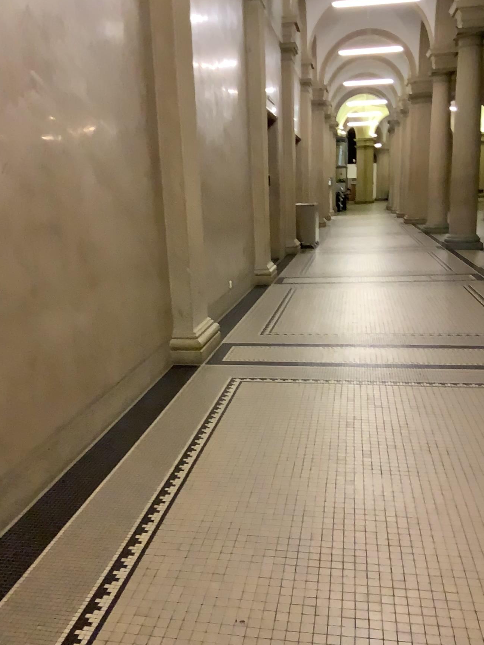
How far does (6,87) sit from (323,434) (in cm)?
241

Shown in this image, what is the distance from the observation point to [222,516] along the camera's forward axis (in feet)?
8.66

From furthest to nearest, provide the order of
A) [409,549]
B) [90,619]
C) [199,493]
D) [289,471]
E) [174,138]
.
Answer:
1. [174,138]
2. [289,471]
3. [199,493]
4. [409,549]
5. [90,619]

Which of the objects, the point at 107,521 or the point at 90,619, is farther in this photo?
the point at 107,521

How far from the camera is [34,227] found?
2.82 metres

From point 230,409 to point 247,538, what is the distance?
1.52 meters

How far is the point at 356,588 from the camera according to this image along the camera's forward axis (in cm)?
212

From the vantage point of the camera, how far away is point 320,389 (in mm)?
4230

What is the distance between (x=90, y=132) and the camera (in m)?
3.45

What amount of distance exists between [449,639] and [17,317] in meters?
2.11

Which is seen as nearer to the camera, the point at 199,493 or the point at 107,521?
the point at 107,521

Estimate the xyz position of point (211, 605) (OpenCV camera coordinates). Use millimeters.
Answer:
(-108, 987, 2063)

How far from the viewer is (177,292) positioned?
16.1 ft

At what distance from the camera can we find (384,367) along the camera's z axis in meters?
4.60

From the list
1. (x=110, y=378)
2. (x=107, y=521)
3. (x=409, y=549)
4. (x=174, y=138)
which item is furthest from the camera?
(x=174, y=138)

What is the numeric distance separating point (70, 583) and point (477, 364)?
137 inches

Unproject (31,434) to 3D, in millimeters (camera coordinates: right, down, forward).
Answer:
(-991, 530, 2797)

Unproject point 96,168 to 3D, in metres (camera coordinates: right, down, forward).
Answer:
(-0.86, -0.91, 3.53)

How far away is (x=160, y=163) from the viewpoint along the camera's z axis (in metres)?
4.67

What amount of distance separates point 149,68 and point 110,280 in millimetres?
1788

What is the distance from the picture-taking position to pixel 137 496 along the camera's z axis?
2.84m

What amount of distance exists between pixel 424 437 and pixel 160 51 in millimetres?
3388

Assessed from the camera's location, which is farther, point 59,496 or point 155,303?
point 155,303
